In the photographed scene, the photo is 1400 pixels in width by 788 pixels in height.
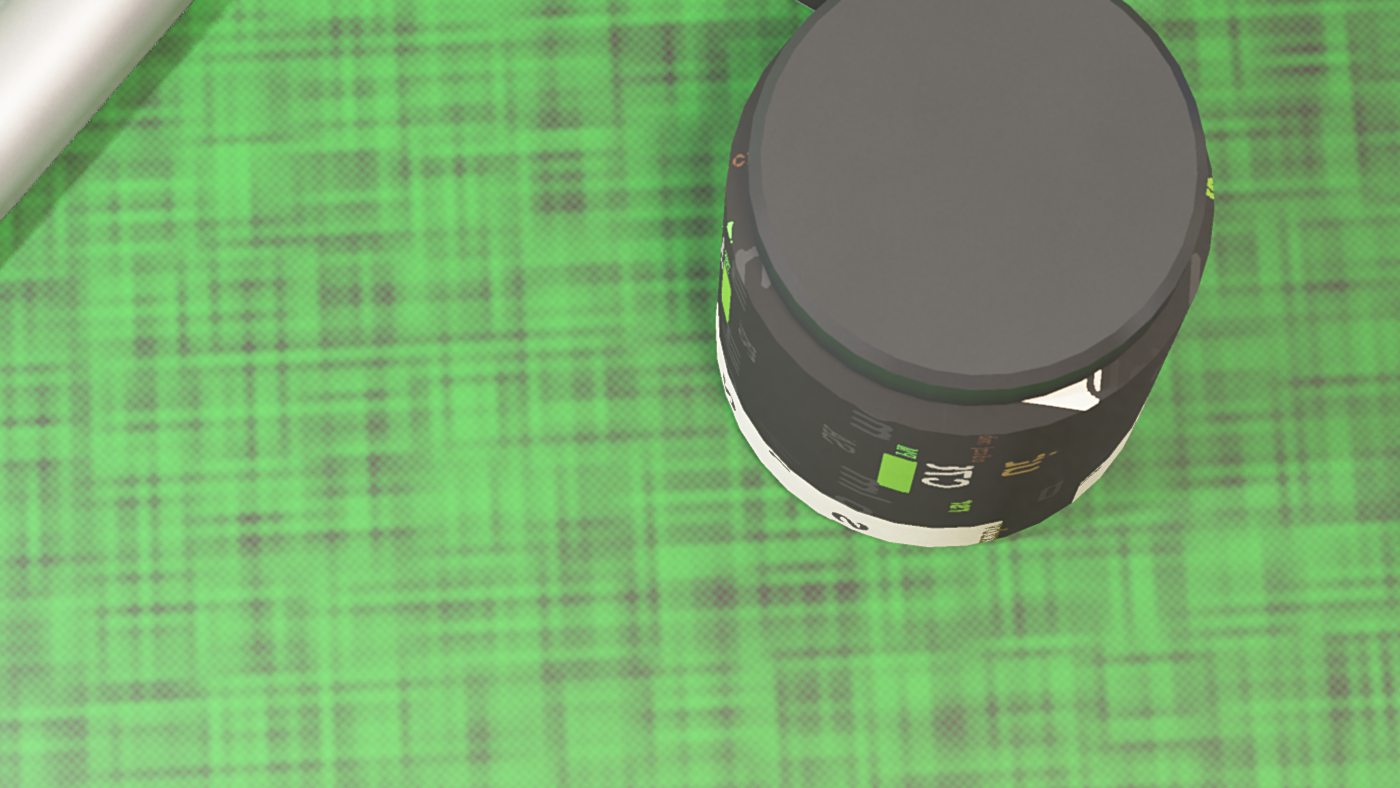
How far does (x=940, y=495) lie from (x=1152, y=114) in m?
0.09

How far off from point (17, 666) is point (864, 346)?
0.19m

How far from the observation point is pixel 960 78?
747mm

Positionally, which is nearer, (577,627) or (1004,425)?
(1004,425)

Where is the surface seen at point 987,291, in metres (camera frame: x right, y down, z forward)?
(0.046, -0.016, 0.739)

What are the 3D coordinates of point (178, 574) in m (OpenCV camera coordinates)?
(-0.095, 0.033, 0.844)

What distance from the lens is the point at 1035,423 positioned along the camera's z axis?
0.75 m

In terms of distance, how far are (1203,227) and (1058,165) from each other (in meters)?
0.03

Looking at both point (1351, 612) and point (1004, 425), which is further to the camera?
point (1351, 612)

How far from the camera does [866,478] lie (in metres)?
0.80

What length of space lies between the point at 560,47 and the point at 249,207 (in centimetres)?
6.6

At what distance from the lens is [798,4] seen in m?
0.87

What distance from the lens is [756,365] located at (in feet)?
2.59

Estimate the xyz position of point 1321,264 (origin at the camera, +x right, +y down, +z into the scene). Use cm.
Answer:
(11.6, -2.4, 86.1)

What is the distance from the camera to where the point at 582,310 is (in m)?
0.86

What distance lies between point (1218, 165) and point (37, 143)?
0.22 meters

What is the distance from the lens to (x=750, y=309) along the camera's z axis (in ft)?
2.51

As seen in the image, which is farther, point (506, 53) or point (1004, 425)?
point (506, 53)

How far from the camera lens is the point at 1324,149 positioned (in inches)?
34.09

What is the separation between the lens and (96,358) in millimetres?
853

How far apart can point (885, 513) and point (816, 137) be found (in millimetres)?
99
